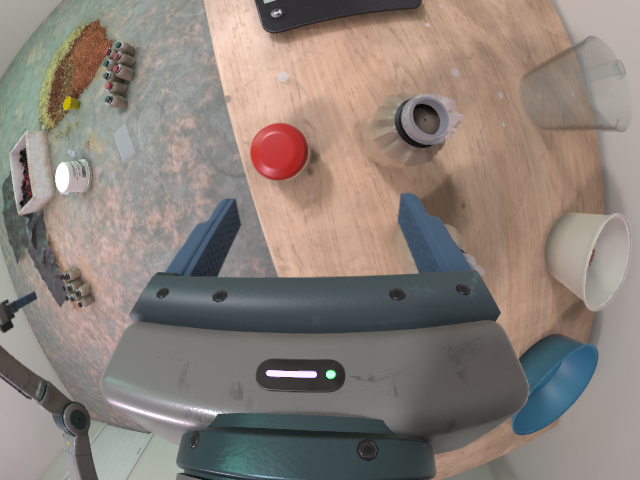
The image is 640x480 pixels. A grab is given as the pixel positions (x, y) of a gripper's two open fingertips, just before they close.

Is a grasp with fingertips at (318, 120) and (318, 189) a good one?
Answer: No

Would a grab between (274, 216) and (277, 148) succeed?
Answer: No

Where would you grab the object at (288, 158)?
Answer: [[265, 186], [299, 120]]

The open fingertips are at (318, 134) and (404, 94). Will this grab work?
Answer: No

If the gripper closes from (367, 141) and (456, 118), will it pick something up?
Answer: Yes

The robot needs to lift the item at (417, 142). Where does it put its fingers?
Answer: [[409, 169], [420, 84]]

